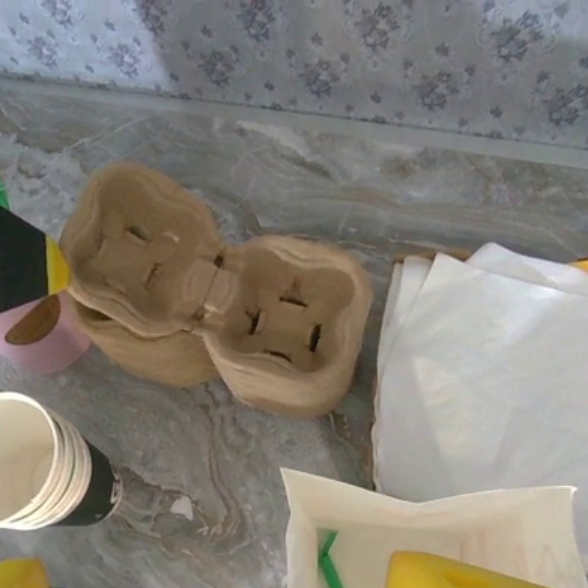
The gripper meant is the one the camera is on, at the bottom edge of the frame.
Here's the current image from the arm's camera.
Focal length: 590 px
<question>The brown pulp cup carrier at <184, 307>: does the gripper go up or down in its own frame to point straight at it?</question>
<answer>down</answer>
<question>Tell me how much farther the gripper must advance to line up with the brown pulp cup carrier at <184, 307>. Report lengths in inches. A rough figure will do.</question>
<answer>13 in</answer>
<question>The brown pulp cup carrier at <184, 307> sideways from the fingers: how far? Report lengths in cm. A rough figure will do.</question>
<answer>2 cm left</answer>
